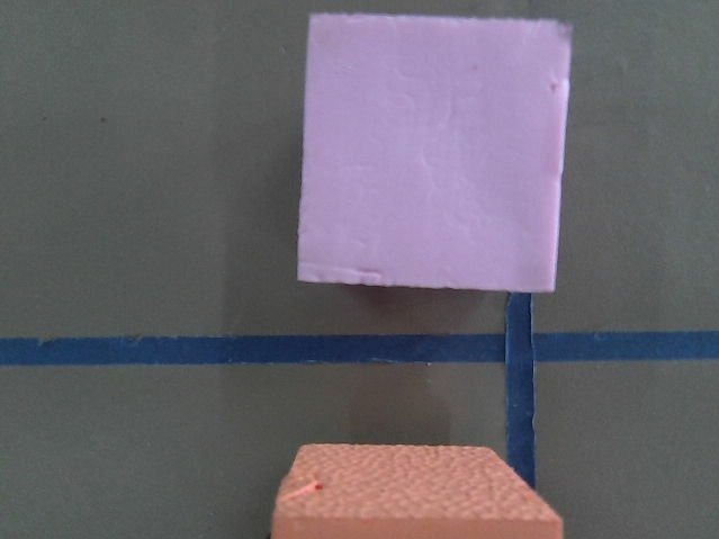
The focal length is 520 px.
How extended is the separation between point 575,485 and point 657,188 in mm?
105

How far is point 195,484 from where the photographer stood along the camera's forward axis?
0.595 ft

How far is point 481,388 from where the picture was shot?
0.179 m

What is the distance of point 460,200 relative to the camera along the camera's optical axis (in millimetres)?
122

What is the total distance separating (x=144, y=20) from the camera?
0.599ft

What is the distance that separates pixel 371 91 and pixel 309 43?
1.8 centimetres

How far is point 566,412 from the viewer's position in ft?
0.583

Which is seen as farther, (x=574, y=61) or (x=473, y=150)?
(x=574, y=61)

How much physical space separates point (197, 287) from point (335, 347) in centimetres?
5.2

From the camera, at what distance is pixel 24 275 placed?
0.183 m

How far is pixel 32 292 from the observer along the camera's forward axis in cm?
18.3

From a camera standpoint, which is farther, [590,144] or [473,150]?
[590,144]

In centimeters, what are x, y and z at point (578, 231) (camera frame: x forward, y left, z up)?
(17.8, -7.5, 1.3)

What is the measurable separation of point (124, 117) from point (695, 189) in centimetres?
19.8

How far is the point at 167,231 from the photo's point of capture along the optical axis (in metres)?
0.182

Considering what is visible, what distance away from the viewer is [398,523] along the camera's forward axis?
0.105 meters

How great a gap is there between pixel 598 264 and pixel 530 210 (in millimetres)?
71

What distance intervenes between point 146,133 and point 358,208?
101mm

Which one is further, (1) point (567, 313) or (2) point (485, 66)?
(1) point (567, 313)

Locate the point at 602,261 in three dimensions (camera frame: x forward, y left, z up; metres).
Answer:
(0.178, -0.083, 0.003)

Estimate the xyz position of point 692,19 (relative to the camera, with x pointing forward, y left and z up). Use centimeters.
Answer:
(17.7, -11.3, 8.5)
